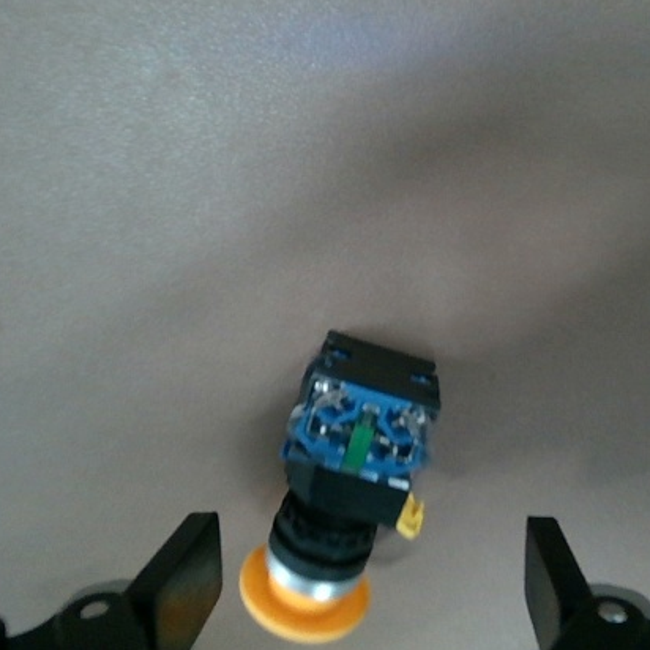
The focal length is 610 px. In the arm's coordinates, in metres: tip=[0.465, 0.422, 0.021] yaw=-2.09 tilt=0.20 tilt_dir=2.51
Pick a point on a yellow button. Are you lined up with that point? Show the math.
Yellow button: pixel (354, 475)
Going straight down, the gripper lands at: (378, 540)
Offset right in the picture: about -0.004 m
Offset up in the picture: about 0.024 m
Picture right, in the arm's axes = (cos(yaw), sin(yaw)) = (cos(-2.09), sin(-2.09)) = (-0.496, -0.868)
Picture up, in the arm's axes = (-sin(yaw), cos(yaw)) = (0.868, -0.496)
Move = offset right * picture right + offset up * picture up = -0.004 * (-0.496, -0.868) + 0.024 * (0.868, -0.496) = (0.023, -0.008) m
New position = tip + move = (0.465, 0.422) + (0.023, -0.008) = (0.488, 0.414) m
Length of the move = sqrt(0.023^2 + (-0.008)^2) = 0.024 m
Lined up (within 0.02 m)? 0.024 >= 0.02, so no
